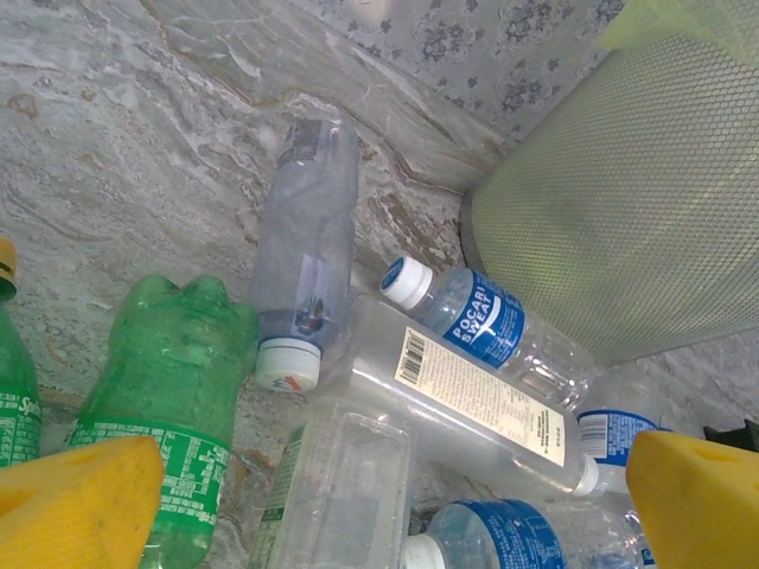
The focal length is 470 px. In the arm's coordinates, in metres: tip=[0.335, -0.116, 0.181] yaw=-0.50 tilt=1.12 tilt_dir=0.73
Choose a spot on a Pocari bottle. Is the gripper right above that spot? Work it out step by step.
Pocari bottle: pixel (457, 302)
Spot straight below the gripper: (222, 514)
Offset right in the image ≈ 0.119 m
Offset up in the image ≈ 0.126 m
Image right, in the arm's axes = (cos(yaw), sin(yaw)) = (cos(-0.50), sin(-0.50)) = (0.878, -0.479)
Image up, in the arm's axes = (-sin(yaw), cos(yaw)) = (0.479, 0.878)
Move = offset right * image right + offset up * image up = 0.119 * (0.878, -0.479) + 0.126 * (0.479, 0.878) = (0.165, 0.054) m
Goal = tip + move = (0.335, -0.116) + (0.165, 0.054) = (0.500, -0.062) m
Distance to move = sqrt(0.165^2 + 0.054^2) = 0.174 m
Lined up (within 0.02 m)? 0.174 >= 0.02, so no
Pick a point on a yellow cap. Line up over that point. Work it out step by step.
Yellow cap: pixel (6, 248)
Spot straight below the gripper: (222, 514)
Offset right in the image ≈ -0.100 m
Offset up in the image ≈ 0.090 m
Image right, in the arm's axes = (cos(yaw), sin(yaw)) = (cos(-0.50), sin(-0.50)) = (0.878, -0.479)
Image up, in the arm's axes = (-sin(yaw), cos(yaw)) = (0.479, 0.878)
Move = offset right * image right + offset up * image up = -0.100 * (0.878, -0.479) + 0.090 * (0.479, 0.878) = (-0.045, 0.127) m
Goal = tip + move = (0.335, -0.116) + (-0.045, 0.127) = (0.290, 0.011) m
Distance to move = sqrt((-0.045)^2 + 0.127^2) = 0.135 m
Lined up already (within 0.02 m)? 0.135 >= 0.02, so no
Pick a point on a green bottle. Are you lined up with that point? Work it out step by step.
Green bottle: pixel (180, 343)
Spot straight below the gripper: (222, 514)
Offset right in the image ≈ -0.030 m
Offset up in the image ≈ 0.059 m
Image right, in the arm's axes = (cos(yaw), sin(yaw)) = (cos(-0.50), sin(-0.50)) = (0.878, -0.479)
Image up, in the arm's axes = (-sin(yaw), cos(yaw)) = (0.479, 0.878)
Move = offset right * image right + offset up * image up = -0.030 * (0.878, -0.479) + 0.059 * (0.479, 0.878) = (0.002, 0.066) m
Goal = tip + move = (0.335, -0.116) + (0.002, 0.066) = (0.337, -0.050) m
Distance to move = sqrt(0.002^2 + 0.066^2) = 0.066 m
Lined up (within 0.02 m)? 0.066 >= 0.02, so no
